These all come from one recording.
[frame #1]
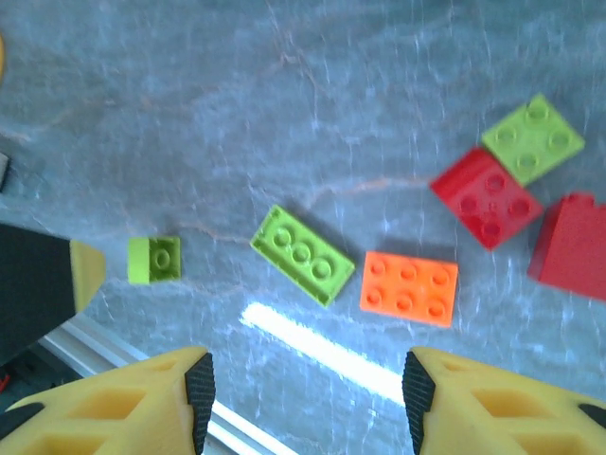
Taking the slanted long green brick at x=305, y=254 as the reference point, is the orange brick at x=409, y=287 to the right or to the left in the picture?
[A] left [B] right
[B] right

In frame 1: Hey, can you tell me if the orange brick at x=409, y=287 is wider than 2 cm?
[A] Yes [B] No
[A] Yes

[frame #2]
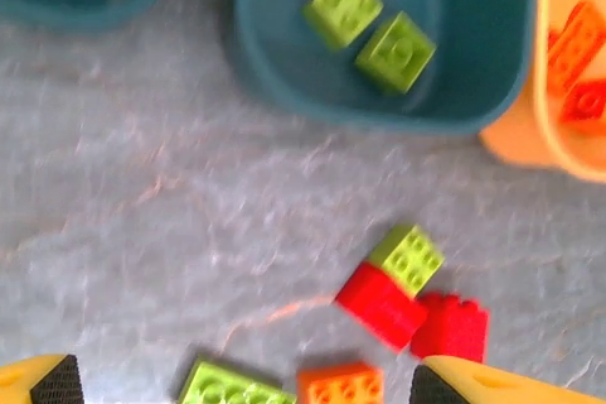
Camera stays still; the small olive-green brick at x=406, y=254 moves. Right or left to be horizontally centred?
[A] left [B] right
[A] left

